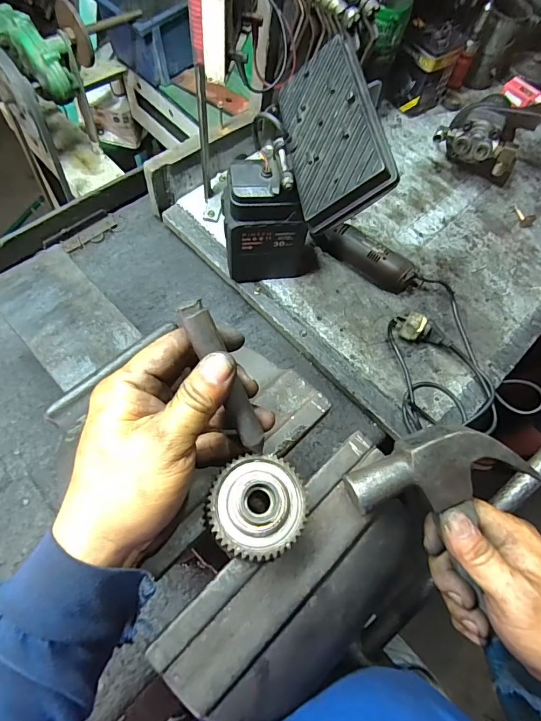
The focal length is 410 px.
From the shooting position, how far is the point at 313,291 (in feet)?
2.119

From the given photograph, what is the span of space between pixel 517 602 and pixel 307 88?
52.6 centimetres

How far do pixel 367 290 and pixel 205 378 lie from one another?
0.491 meters

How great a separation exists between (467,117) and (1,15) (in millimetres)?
798

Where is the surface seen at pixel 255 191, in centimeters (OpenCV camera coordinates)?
(-1.8, -20.4, 48.9)

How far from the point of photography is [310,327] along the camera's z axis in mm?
622

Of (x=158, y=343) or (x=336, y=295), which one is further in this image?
(x=336, y=295)

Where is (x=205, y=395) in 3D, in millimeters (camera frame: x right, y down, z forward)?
(-36, 19, 223)

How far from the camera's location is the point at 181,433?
21.5 centimetres

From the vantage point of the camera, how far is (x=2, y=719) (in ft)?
0.627

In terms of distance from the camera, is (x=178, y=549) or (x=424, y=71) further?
(x=424, y=71)

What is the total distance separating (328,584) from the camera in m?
0.271

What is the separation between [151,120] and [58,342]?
0.890 m

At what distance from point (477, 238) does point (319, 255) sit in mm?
295

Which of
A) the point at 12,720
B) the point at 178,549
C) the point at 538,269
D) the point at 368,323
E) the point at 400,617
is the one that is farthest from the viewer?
the point at 538,269

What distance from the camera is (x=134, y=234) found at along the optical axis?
2.302 ft

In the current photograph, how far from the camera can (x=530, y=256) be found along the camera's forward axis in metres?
0.721

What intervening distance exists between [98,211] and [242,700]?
685 millimetres

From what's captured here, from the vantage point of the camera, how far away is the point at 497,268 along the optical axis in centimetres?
70.2

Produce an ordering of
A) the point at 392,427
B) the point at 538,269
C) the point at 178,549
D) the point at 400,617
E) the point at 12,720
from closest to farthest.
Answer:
the point at 12,720, the point at 178,549, the point at 400,617, the point at 392,427, the point at 538,269

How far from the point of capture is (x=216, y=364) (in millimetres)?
225

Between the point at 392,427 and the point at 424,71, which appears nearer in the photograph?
the point at 392,427

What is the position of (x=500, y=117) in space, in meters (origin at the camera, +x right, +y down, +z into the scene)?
(0.391, -0.414, 0.691)
